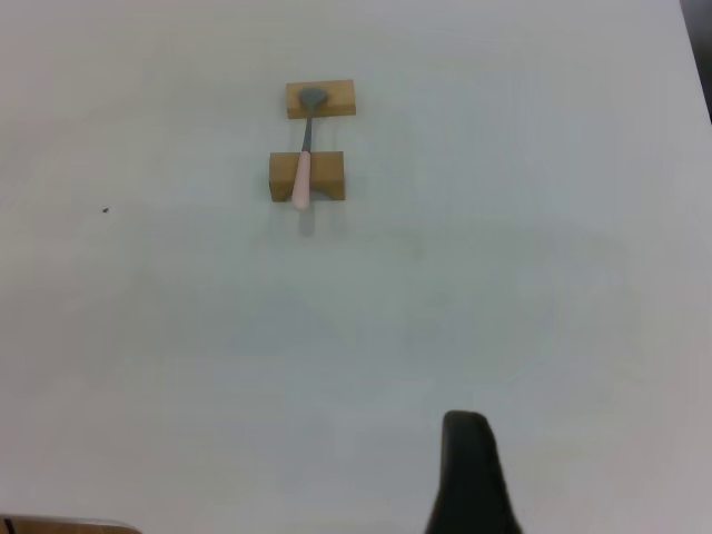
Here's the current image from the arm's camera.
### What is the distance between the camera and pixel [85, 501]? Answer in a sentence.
Relative to the camera, pixel [85, 501] sits at a depth of 41.5 centimetres.

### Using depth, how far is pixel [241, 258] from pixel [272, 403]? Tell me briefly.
Straight-line distance, pixel [241, 258] to pixel [272, 403]: 11.3 centimetres.

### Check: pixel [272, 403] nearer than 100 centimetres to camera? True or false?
true

